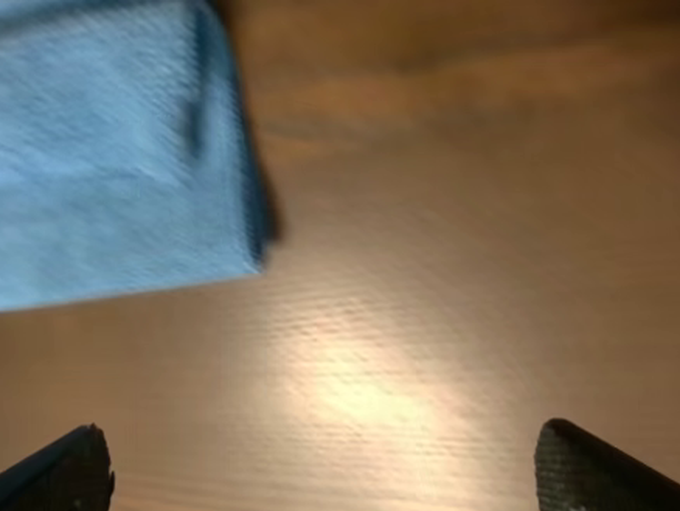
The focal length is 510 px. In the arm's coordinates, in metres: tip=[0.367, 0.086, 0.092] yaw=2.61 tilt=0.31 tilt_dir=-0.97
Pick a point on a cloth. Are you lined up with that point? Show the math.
Cloth: pixel (39, 173)
Spot straight below the gripper: (390, 292)
Gap right in the image ≈ -0.149 m
Gap up in the image ≈ 0.040 m
Image right, in the arm's axes = (cos(yaw), sin(yaw)) = (cos(2.61), sin(2.61)) = (-0.862, 0.507)
Image up, in the arm's axes = (-sin(yaw), cos(yaw)) = (-0.507, -0.862)
Move = gap right × image right + gap up × image up = -0.149 × (-0.862, 0.507) + 0.040 × (-0.507, -0.862) = (0.108, -0.110) m
New position = tip + move = (0.367, 0.086) + (0.108, -0.110) = (0.475, -0.024) m
Length of the move = √(0.108² + (-0.110)²) = 0.154 m
Lined up (within 0.02 m)? 0.154 ≥ 0.02, so no
